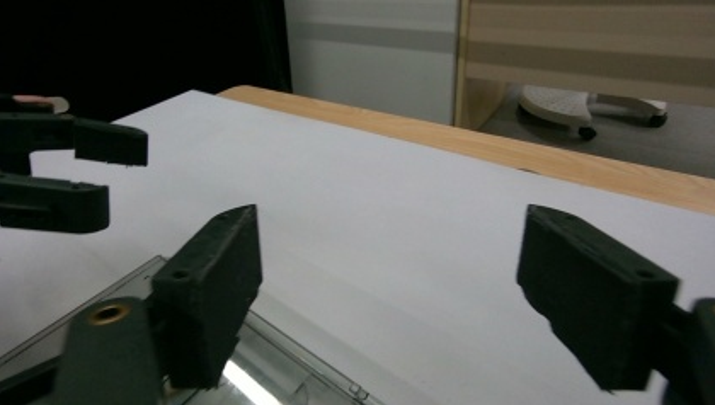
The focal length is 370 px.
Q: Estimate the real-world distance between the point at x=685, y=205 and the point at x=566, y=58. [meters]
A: 1.067 m
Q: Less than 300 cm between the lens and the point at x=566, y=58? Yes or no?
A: yes
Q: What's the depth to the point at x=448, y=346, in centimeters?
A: 21.3 cm
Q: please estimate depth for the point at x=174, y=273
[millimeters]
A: 69 mm
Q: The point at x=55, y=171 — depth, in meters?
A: 0.441 m
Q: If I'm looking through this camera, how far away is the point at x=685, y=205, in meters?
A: 0.317 m
